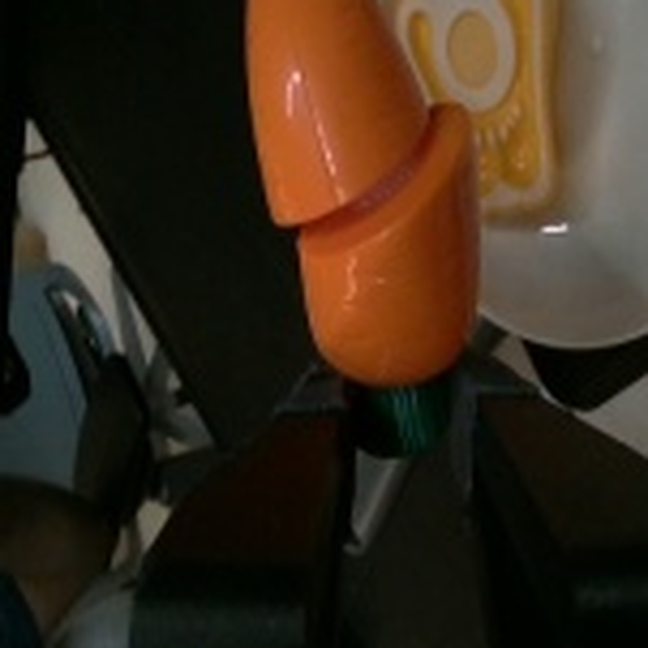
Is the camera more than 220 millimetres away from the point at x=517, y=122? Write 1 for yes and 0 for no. 0
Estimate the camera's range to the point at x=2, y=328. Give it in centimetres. The camera is 62.6 centimetres from the point at x=2, y=328.
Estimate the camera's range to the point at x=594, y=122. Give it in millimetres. 166 millimetres from the camera.
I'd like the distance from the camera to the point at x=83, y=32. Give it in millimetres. Roughly 430 millimetres from the viewpoint.
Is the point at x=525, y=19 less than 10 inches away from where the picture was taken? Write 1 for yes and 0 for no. 1
